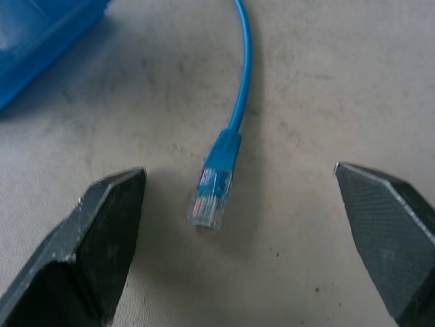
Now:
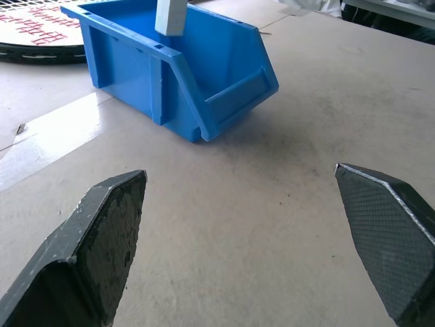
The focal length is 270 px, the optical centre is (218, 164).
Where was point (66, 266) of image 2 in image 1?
on the gripper
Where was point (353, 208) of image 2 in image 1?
on the gripper
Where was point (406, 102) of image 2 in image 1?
out of view
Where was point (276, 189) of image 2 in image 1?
[183, 175]
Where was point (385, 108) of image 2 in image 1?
out of view
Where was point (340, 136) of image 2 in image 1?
[279, 32]
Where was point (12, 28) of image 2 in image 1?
out of view
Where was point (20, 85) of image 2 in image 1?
out of view
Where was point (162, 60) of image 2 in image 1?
out of view
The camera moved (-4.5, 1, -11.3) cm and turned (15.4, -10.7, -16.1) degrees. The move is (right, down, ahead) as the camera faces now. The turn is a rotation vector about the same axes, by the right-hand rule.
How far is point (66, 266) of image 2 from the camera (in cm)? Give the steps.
In image 1: it moves with the camera, so can't triangulate
Depth ~ 5.5 cm
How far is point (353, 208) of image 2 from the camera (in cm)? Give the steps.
In image 1: it moves with the camera, so can't triangulate
Depth ~ 8.9 cm
